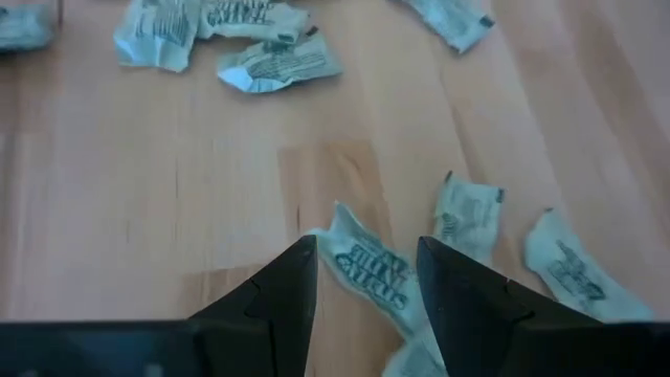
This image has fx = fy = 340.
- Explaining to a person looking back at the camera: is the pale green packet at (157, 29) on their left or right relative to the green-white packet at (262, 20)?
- Right.
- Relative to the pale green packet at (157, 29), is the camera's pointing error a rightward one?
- Yes.
